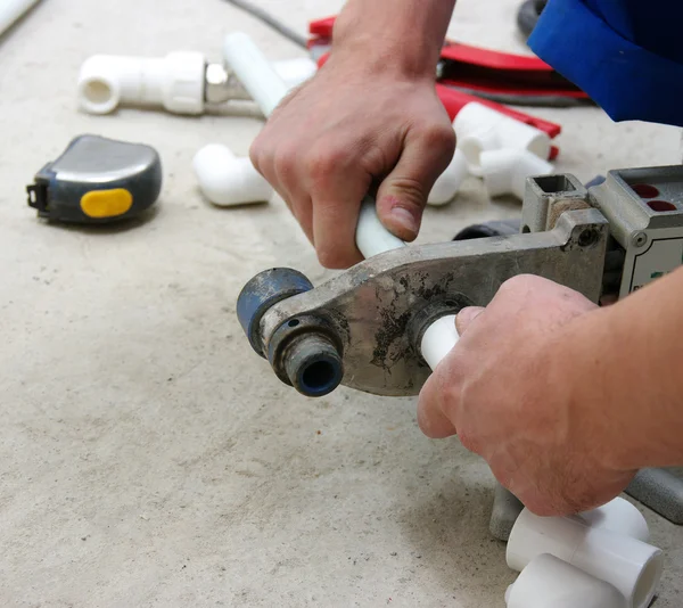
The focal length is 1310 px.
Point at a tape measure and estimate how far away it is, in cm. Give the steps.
Position in the image: (97, 182)
Endpoints: (29, 196), (161, 169)
Span in the image = sqrt((161 - 29)**2 + (196 - 169)**2) = 135 px
Real span ~ 7.8 cm
Distance = focal length * real span / span in the image = 1310 * 7.8 / 135 = 75.7 cm
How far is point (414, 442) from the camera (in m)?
0.625
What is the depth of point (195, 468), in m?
0.610
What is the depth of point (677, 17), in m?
0.623
